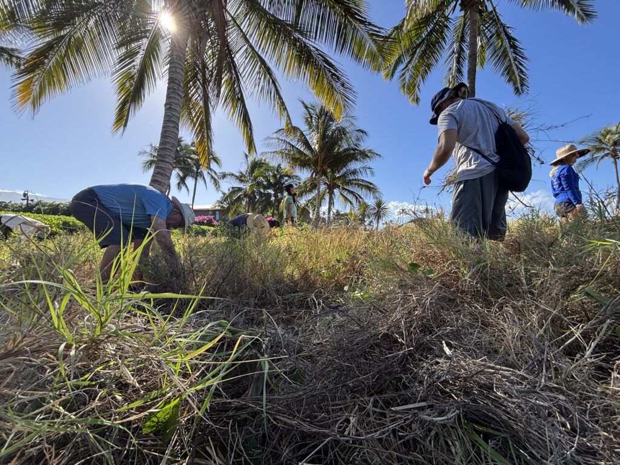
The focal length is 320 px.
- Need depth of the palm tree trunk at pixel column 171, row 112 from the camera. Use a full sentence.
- The palm tree trunk at pixel column 171, row 112 sits 438 centimeters from the camera.
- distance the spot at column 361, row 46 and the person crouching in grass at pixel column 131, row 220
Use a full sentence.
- The actual distance between the spot at column 361, row 46 and the person crouching in grass at pixel column 131, row 220 is close to 438 centimeters.
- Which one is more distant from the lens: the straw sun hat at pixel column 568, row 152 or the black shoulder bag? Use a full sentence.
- Between the straw sun hat at pixel column 568, row 152 and the black shoulder bag, the greater distance from the camera belongs to the straw sun hat.
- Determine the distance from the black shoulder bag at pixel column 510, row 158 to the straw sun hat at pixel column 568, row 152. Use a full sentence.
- The 3D distance between the black shoulder bag at pixel column 510, row 158 and the straw sun hat at pixel column 568, row 152 comes to 134 centimeters.
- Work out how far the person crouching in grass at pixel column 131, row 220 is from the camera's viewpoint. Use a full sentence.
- The person crouching in grass at pixel column 131, row 220 is at a depth of 276 centimeters.
